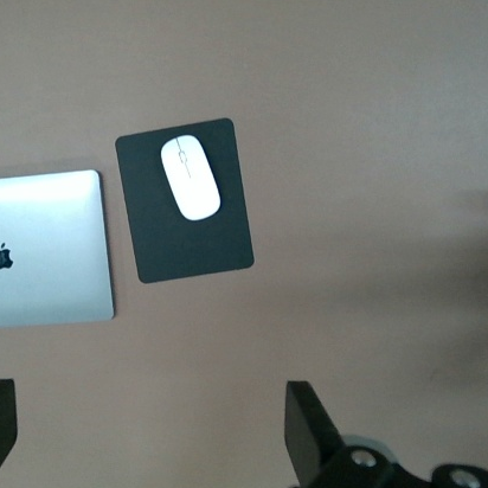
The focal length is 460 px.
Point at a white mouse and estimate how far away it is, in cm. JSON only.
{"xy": [190, 175], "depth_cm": 60.9}
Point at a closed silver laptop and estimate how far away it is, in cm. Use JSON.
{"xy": [5, 254], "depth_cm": 65.1}
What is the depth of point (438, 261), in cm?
63.2
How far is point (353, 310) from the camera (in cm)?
64.5
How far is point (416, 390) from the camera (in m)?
0.653
